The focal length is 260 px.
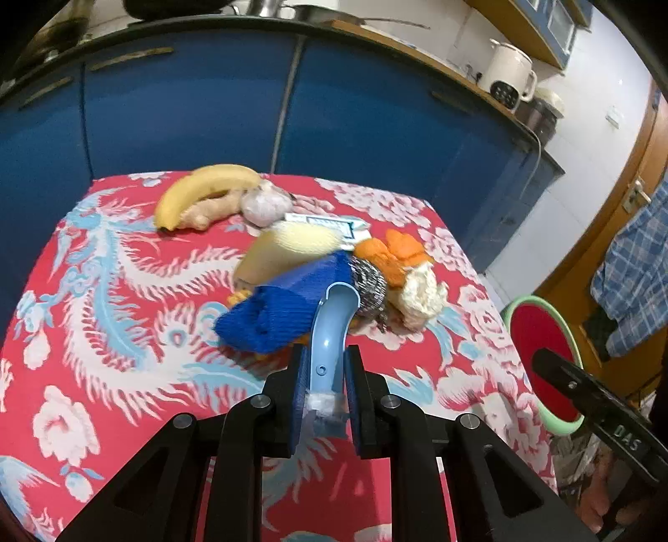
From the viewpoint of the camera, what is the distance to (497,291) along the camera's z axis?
1.247m

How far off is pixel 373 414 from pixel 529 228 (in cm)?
141.9

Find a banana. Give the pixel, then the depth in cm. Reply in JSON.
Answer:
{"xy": [200, 187], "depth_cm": 24.9}

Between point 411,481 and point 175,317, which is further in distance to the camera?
point 175,317

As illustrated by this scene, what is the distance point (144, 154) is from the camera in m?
0.333

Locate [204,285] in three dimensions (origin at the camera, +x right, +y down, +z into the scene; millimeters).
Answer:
(-104, 0, 199)

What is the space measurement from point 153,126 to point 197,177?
0.222 meters

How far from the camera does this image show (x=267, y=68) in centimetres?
30.6

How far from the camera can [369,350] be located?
0.199 metres

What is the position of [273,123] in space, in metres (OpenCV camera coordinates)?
(-0.099, -0.295, 0.395)

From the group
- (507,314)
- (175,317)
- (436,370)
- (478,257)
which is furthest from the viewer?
(478,257)

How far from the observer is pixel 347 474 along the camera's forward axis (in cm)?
13.2

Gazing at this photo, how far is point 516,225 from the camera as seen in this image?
40.26 inches

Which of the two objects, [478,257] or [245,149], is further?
[478,257]

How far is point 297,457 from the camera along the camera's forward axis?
13.3 centimetres

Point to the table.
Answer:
[104, 292]

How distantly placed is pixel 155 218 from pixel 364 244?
0.206m

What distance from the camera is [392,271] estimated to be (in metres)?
0.206

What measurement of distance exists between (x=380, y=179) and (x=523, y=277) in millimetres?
1063
